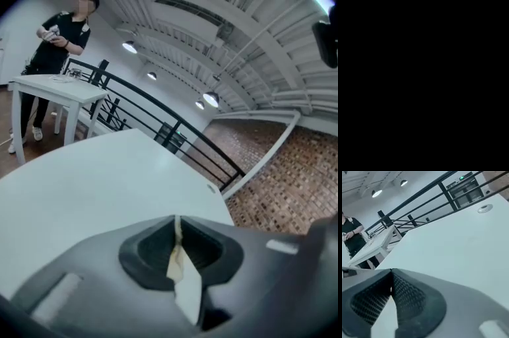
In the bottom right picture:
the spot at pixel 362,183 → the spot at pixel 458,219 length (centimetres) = 468
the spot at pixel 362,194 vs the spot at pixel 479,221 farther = spot at pixel 362,194
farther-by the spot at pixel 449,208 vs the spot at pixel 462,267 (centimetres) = 481
